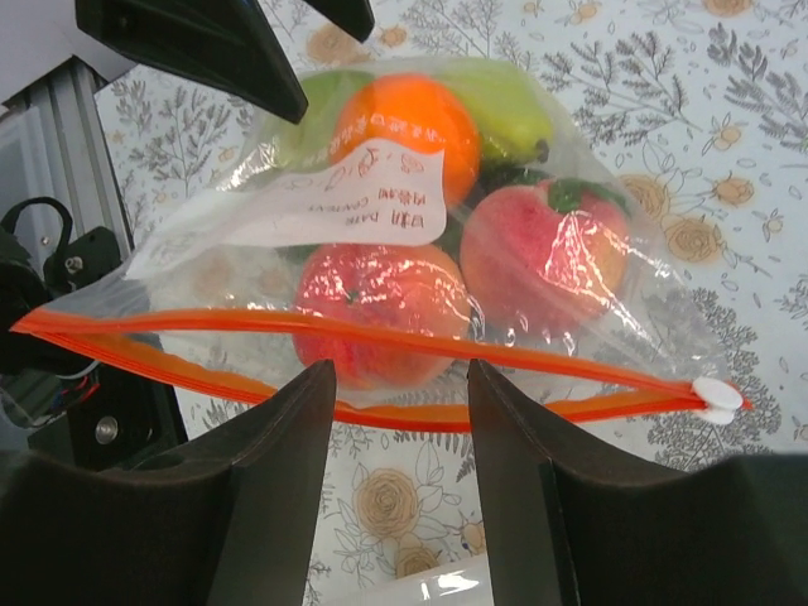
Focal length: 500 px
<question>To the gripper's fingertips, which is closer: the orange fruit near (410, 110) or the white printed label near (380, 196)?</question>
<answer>white printed label</answer>
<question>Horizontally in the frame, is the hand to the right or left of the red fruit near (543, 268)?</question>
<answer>left</answer>
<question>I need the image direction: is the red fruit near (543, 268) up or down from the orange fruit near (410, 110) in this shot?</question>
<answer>down</answer>
